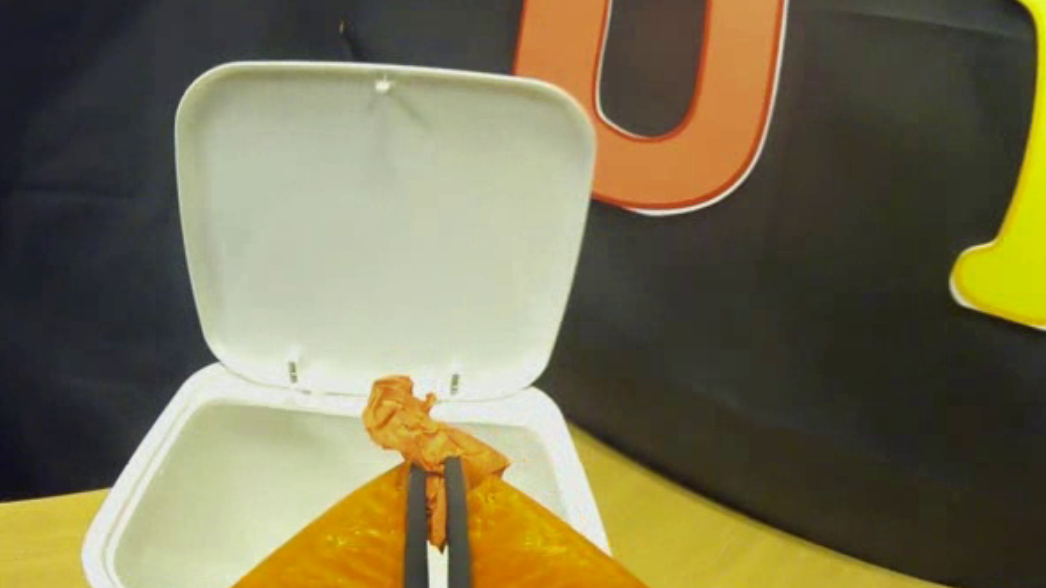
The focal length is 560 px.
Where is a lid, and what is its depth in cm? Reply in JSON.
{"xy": [387, 182], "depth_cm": 26.4}
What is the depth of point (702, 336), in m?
0.456
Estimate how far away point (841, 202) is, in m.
0.351
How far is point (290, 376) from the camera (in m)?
0.306
